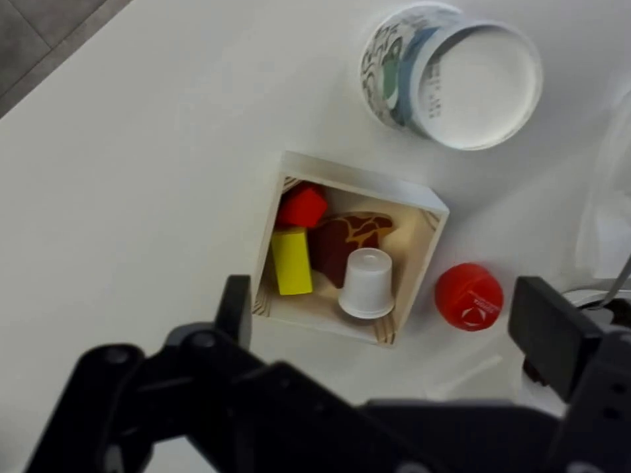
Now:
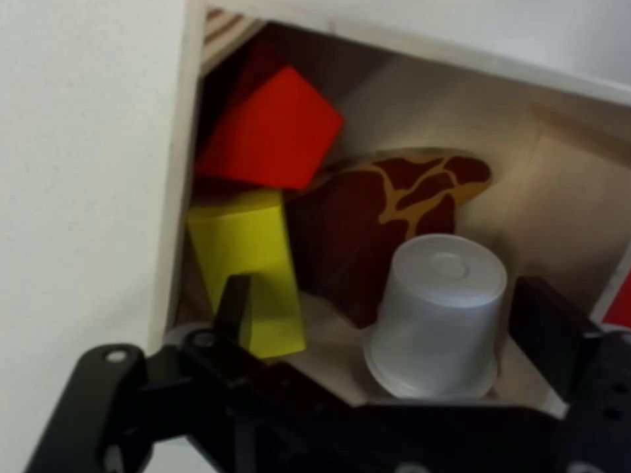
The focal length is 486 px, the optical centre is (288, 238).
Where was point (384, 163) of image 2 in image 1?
[348, 217]
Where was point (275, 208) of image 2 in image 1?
[302, 233]
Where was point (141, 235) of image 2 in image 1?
[246, 242]
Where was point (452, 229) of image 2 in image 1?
[377, 246]
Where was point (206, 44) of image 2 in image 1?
[284, 185]
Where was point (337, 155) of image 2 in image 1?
[330, 213]
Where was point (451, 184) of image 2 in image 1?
[376, 228]
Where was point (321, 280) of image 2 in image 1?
[321, 265]
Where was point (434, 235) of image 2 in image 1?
[367, 248]
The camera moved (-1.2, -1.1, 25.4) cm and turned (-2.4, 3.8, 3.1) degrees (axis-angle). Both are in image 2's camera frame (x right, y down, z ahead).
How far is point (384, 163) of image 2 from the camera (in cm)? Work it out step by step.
Same point in image 1: (348, 217)
Lens distortion: small
Corrected for the turn = (348, 217) rotated by (2.4, -3.8, -3.1) degrees = (314, 194)
Shift in x = 314 - 384 = -70 px
Pixels from centre = 314 - 288 = 26 px
Depth = (focal length * move right - pixels from centre * move ahead) / shift = (486 * (-1.2) - 26 * 25.4) / (-70) = (-583.2 - 660.4) / (-70) = -1243.6 / (-70) = 17.8 cm
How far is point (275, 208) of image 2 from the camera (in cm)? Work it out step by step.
Same point in image 1: (302, 233)
Lens distortion: small
Corrected for the turn = (302, 233) rotated by (2.4, -3.8, -3.1) degrees = (269, 213)
Shift in x = 269 - 275 = -6 px, too small to triangulate
Depth: about 14.7 cm
